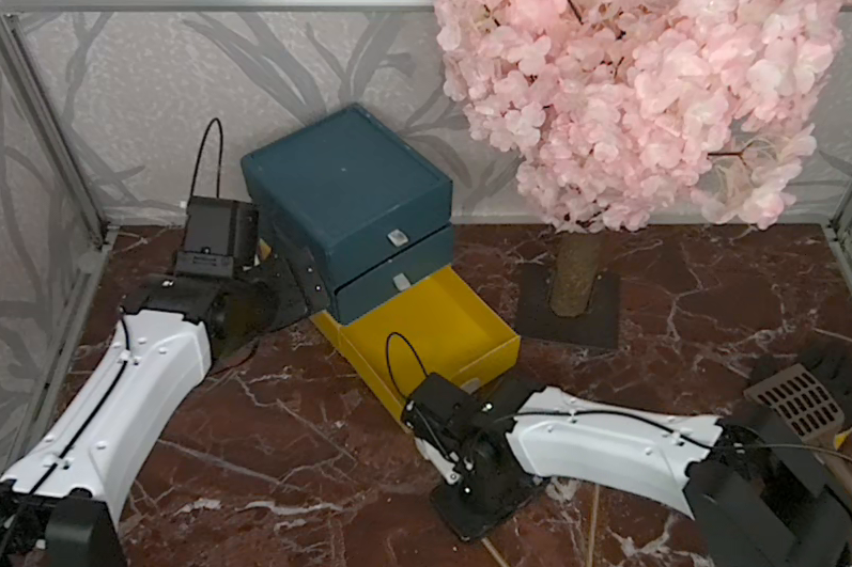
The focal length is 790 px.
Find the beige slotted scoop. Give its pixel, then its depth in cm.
(799, 408), 98.0 cm
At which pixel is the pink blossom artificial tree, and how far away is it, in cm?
(643, 63), 63.6 cm
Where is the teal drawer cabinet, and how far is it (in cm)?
(377, 208), 93.5 cm
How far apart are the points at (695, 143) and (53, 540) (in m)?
0.587
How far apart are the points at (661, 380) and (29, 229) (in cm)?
89.8
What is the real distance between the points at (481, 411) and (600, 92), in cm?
29.2
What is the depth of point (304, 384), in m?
1.047
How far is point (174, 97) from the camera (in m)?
1.099
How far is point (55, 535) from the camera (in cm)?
43.8
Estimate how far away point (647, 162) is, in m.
0.715
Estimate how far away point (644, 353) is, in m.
1.076
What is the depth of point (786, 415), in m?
0.977
